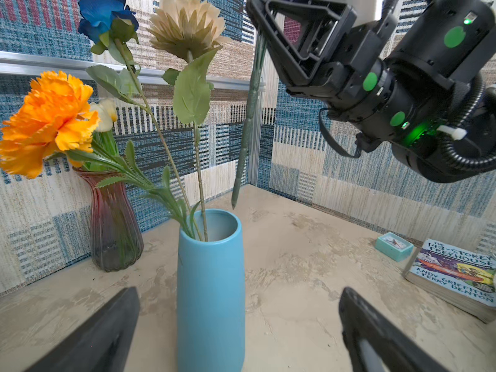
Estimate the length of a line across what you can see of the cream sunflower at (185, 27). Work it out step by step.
Physical size ~ 8.8 cm
Opposite edges: (154, 14), (223, 43)
Size in the image = sqrt((223 - 154)**2 + (43 - 14)**2) = 75 px
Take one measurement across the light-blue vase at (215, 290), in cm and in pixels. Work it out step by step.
Physical size ~ 7.9 cm
Opposite edges: (176, 290), (245, 290)
Size in the image = 245 - 176 = 69 px
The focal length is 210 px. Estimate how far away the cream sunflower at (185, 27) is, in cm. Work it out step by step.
Distance from the camera = focal length * physical size / size in the image = 210 * 8.8 / 75 = 24.6 cm
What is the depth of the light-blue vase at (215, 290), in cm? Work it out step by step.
Distance from the camera = focal length * physical size / size in the image = 210 * 7.9 / 69 = 24.0 cm
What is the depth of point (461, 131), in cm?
18.9
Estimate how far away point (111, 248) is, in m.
0.438
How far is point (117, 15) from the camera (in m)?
0.259
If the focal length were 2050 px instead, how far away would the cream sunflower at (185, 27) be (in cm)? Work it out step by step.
Distance from the camera = focal length * physical size / size in the image = 2050 * 8.8 / 75 = 240.5 cm
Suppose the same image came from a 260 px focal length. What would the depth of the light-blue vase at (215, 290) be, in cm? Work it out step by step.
Distance from the camera = focal length * physical size / size in the image = 260 * 7.9 / 69 = 29.8 cm
